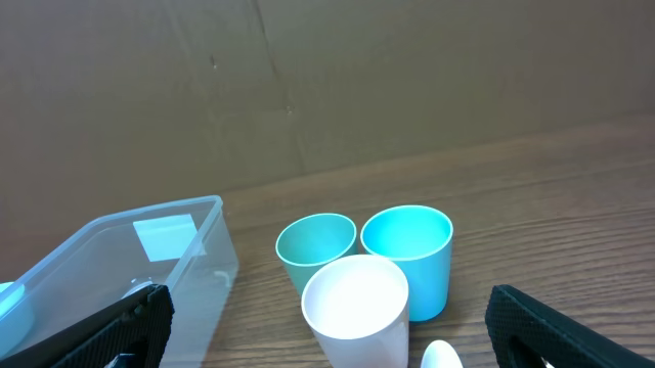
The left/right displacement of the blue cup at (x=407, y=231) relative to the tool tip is 7.9cm right.
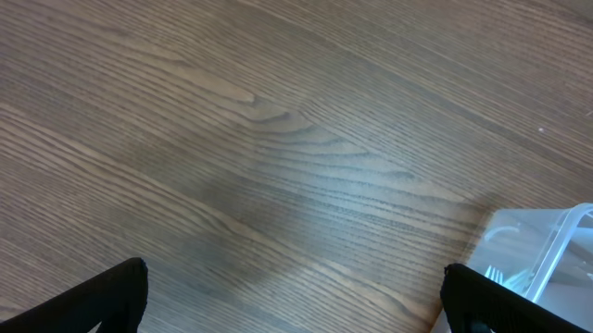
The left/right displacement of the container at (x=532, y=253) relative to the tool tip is 18.9cm right.
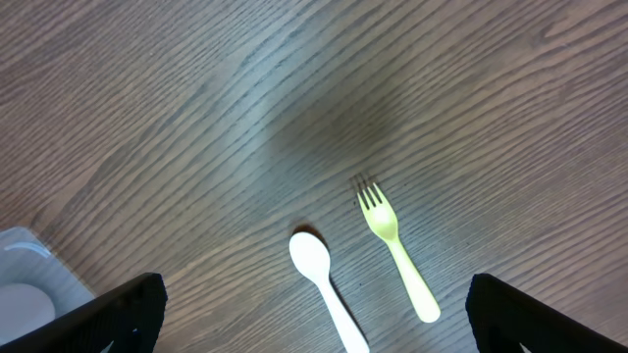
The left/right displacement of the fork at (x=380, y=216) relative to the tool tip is 6.0cm right.
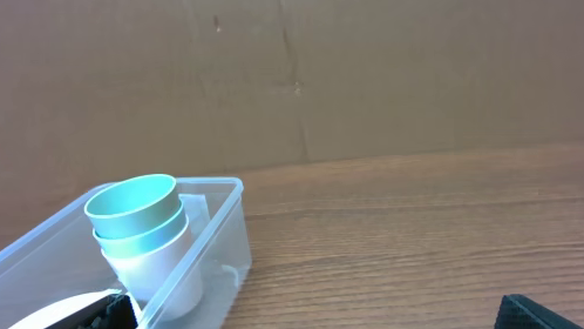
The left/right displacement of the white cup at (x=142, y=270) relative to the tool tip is 14.1cm left.
